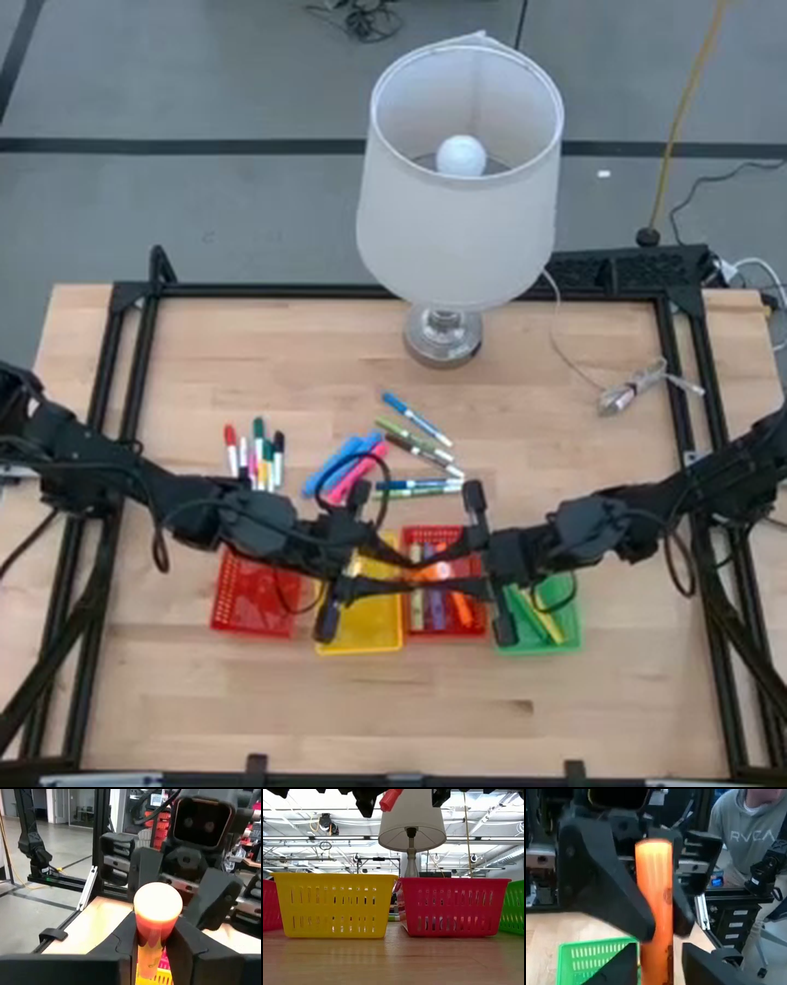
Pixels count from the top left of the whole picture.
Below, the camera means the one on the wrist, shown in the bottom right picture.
How far is the orange marker seen at (657, 950) from the end of the gripper fingers (centimetres)?
Answer: about 1.0cm
